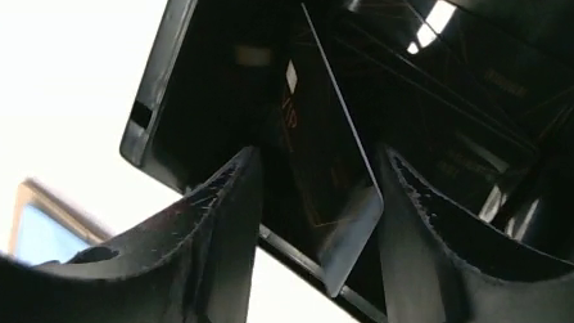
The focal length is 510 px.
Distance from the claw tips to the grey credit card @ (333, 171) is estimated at 0.6 centimeters.
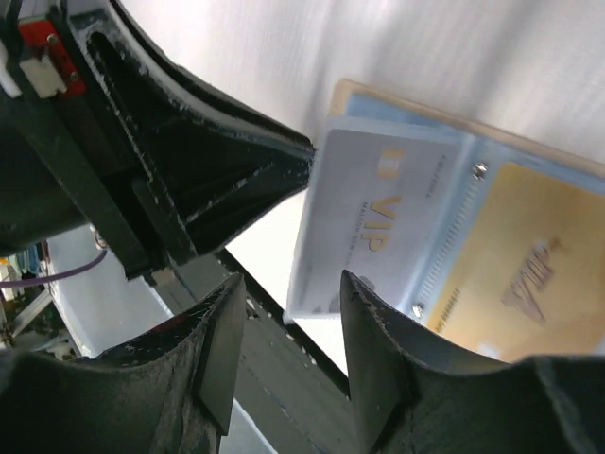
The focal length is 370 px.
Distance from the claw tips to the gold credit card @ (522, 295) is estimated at 9.1 centimeters.
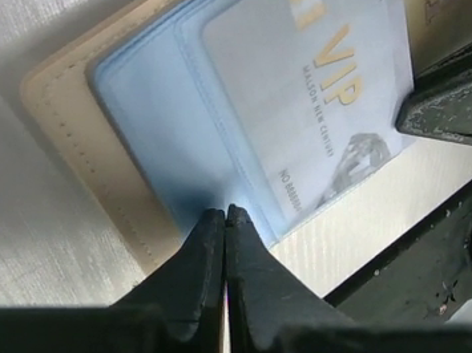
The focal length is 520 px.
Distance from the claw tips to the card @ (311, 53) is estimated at 5.2 centimeters.
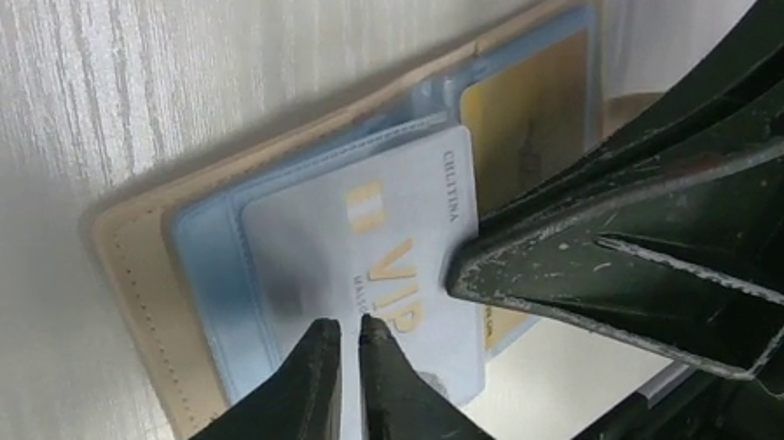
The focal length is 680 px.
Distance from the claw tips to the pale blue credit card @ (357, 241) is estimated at 2.2 centimeters.
